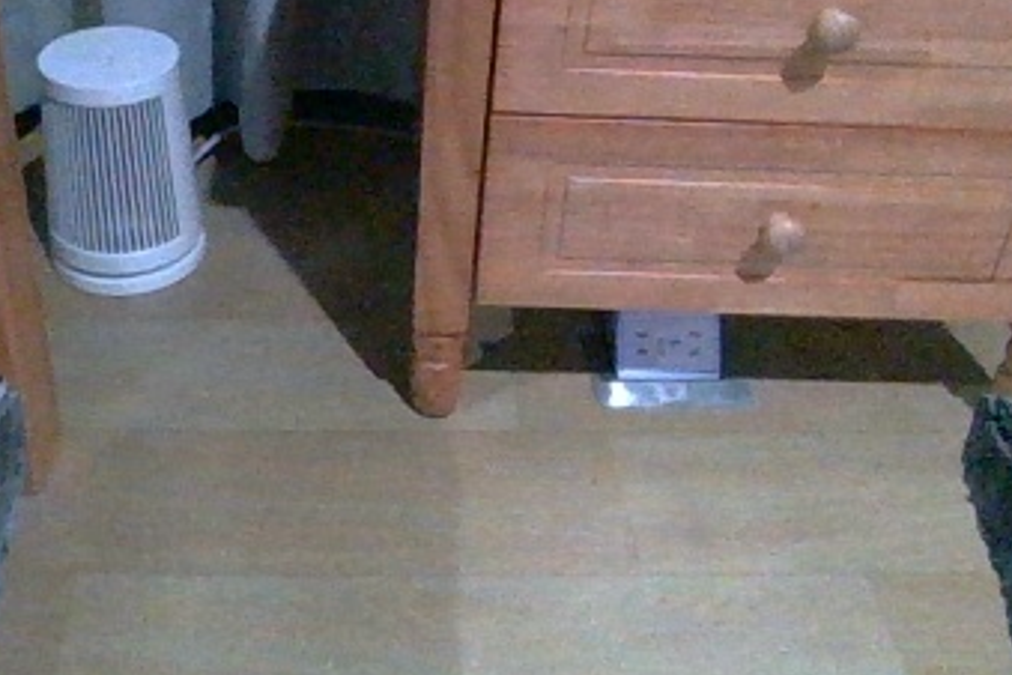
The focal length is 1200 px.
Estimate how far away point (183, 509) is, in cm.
79.3
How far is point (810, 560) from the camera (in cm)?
75.7
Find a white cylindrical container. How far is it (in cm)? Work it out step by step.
Location: (120, 165)
Endpoints: (97, 28), (134, 291)
Apparent size = √((134 - 97)² + (291 - 28)²) = 266 px
True size ≈ 21.8 cm
Depth = focal length · true size / apparent size = 1200 · 21.8 / 266 = 98.3 cm
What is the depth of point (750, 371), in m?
0.91
